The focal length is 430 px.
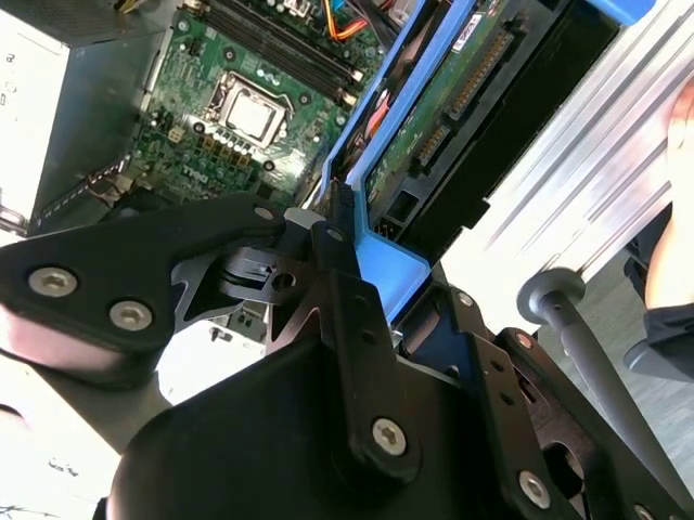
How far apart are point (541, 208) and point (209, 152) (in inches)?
13.99

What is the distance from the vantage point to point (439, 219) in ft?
0.44

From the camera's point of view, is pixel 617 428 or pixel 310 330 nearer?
pixel 310 330

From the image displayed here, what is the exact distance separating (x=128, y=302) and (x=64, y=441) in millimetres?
22

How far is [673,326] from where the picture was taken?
1.906 ft

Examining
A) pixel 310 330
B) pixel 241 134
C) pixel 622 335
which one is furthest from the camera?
pixel 622 335

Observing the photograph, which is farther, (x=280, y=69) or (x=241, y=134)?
(x=241, y=134)

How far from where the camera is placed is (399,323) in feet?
0.45

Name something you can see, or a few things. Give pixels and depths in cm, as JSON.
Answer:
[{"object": "disk", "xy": [439, 104], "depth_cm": 12.7}]

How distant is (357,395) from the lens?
2.66 inches

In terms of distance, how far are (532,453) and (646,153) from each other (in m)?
0.47

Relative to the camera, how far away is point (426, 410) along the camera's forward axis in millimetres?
81

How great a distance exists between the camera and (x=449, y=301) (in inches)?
4.75

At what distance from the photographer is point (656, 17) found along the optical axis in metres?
0.38

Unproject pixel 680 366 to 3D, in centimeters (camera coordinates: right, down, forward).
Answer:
(45.7, 14.9, 57.9)

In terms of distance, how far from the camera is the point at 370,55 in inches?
14.54

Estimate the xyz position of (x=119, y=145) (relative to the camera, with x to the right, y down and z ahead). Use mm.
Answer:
(-217, -107, 409)
